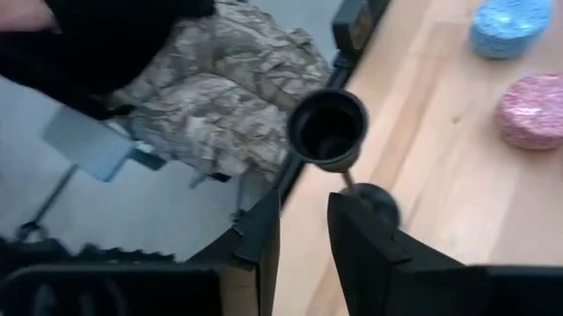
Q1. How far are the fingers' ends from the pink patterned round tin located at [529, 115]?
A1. Roughly 24.2 centimeters.

